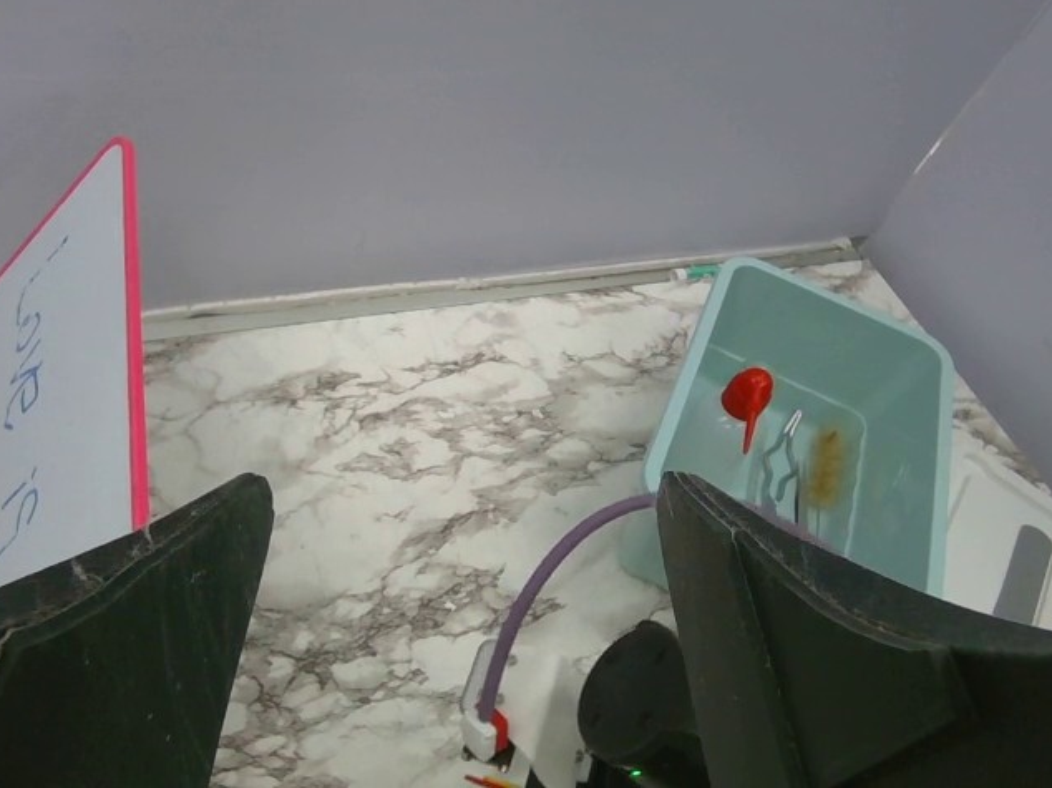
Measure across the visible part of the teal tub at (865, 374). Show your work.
True size ~ 21.5 cm
Opposite edges: (682, 367), (948, 465)
Apparent size = sqrt((948 - 682)**2 + (465 - 367)**2) = 283 px
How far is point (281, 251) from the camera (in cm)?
66.7
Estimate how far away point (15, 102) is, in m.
0.487
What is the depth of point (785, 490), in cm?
67.5
